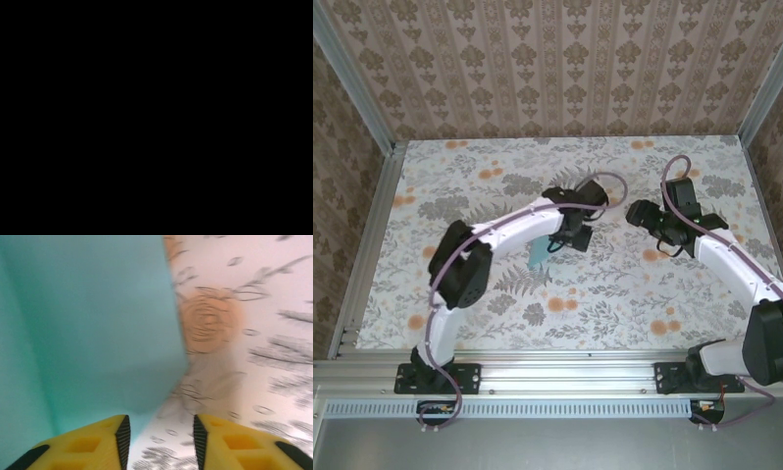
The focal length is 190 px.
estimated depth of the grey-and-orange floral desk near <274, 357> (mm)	81
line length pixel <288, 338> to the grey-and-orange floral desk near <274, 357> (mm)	9
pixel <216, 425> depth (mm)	77
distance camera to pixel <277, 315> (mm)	77
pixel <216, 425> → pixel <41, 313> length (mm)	109
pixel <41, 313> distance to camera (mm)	108
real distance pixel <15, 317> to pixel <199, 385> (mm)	110
